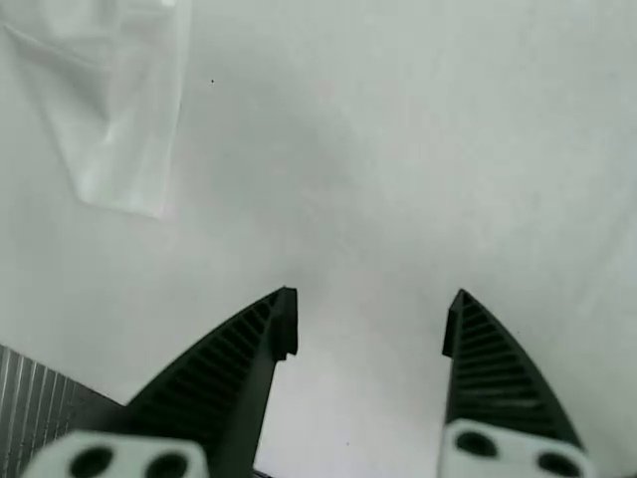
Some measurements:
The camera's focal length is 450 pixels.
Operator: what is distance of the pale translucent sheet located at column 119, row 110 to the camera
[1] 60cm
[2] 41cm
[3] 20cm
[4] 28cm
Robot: 3
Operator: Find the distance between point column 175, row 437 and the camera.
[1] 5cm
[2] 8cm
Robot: 2
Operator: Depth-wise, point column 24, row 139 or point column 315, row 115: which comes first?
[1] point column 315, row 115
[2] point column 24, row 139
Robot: 1
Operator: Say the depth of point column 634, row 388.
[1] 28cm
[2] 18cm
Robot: 2
